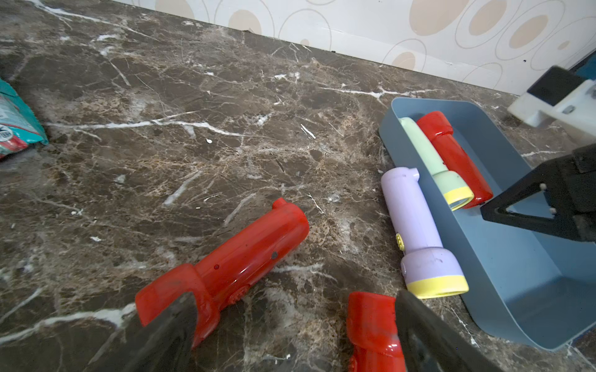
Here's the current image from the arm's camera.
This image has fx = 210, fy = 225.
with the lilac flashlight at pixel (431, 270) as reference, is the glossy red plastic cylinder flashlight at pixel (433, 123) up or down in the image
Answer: up
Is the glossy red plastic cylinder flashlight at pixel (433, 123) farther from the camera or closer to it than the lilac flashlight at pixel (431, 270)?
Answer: farther
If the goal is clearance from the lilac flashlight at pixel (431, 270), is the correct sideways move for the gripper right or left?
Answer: left
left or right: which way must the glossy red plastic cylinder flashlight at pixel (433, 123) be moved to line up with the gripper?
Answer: left
